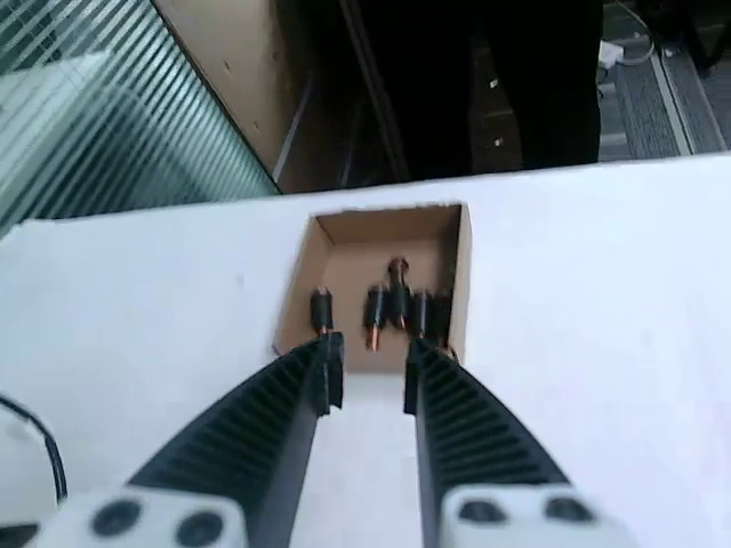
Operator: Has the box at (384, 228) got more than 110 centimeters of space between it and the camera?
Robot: no
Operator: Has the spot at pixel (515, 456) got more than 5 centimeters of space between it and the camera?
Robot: yes
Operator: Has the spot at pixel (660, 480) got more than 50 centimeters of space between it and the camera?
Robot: no
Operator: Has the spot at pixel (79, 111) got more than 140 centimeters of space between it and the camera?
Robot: no
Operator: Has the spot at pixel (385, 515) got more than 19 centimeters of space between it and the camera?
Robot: yes
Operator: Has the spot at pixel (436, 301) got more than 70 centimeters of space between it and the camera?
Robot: no
